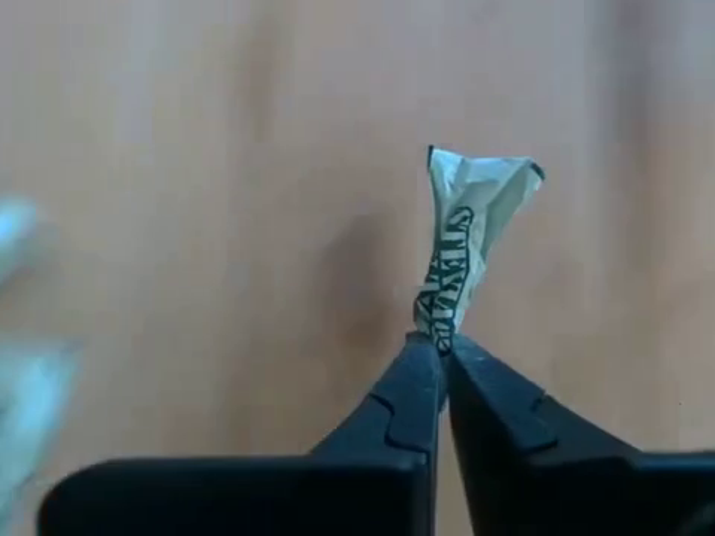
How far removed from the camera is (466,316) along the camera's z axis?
4.60 inches

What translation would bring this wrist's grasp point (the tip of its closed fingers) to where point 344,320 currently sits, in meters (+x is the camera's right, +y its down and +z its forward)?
(-0.022, -0.006, 0.012)

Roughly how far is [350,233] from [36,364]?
8.1 centimetres

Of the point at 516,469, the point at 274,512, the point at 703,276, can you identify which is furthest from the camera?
the point at 703,276

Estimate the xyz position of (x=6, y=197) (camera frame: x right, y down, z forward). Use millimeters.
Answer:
(-91, -18, 133)

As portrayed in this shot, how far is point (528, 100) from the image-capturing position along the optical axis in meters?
0.126

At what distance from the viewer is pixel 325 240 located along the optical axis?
123 millimetres

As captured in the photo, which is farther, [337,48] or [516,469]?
[337,48]

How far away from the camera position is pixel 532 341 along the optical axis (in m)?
0.115

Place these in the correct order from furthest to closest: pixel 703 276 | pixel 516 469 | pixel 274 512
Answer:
1. pixel 703 276
2. pixel 516 469
3. pixel 274 512

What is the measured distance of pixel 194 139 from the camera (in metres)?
0.131

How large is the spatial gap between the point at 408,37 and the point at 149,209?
0.083m

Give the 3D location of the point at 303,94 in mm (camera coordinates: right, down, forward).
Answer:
(-14, -47, 131)

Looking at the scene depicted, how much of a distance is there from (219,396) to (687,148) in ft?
0.442

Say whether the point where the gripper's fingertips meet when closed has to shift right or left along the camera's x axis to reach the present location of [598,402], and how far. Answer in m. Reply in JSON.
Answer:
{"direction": "right", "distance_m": 0.038}

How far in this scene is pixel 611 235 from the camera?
4.63 inches

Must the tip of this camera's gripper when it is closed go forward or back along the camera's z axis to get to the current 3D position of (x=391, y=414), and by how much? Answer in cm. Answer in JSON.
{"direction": "back", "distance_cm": 3.9}

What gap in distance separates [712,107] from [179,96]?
0.470ft

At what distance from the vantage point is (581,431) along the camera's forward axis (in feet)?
0.201

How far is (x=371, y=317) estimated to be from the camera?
4.68 inches

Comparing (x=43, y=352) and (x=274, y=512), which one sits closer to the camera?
(x=274, y=512)

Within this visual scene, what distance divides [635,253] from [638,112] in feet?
0.128

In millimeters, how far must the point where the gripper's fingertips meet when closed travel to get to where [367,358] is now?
20

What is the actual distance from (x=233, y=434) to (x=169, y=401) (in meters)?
0.017

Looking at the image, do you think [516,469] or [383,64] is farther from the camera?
[383,64]

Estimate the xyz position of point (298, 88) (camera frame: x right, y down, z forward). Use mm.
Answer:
(-16, -48, 132)

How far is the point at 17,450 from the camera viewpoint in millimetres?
117
